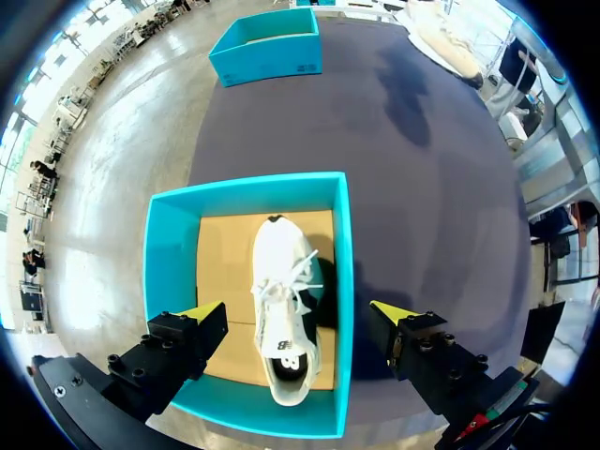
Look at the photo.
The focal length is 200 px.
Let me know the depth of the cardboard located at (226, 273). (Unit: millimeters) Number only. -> 358
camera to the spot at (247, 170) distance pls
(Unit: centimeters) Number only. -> 39.9
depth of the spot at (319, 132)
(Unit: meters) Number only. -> 0.397
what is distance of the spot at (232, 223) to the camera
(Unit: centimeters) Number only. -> 37.5
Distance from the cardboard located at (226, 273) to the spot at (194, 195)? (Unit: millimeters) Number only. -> 166
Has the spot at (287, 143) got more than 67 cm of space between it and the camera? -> no
